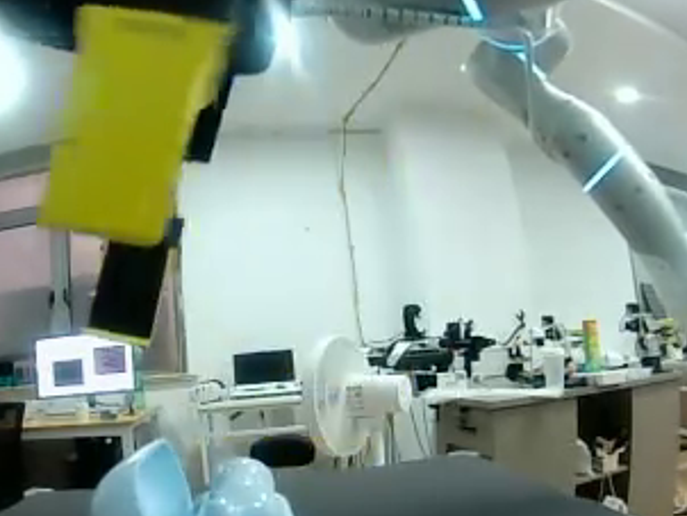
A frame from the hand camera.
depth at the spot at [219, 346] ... 264 centimeters
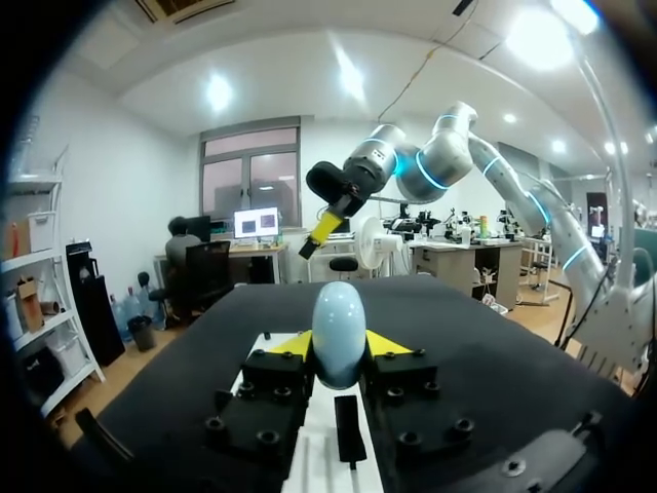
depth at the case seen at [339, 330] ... 9 centimeters
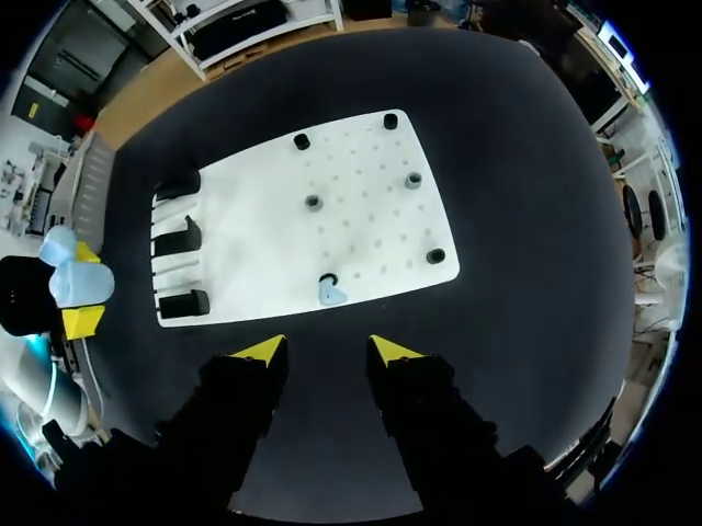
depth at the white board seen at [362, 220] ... 18 centimeters
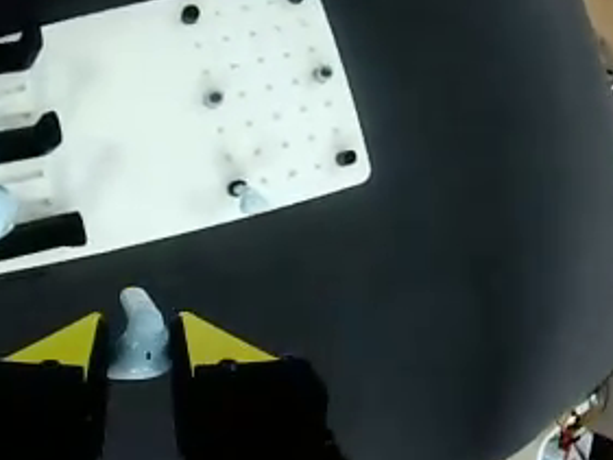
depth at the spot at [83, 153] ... 27 centimeters
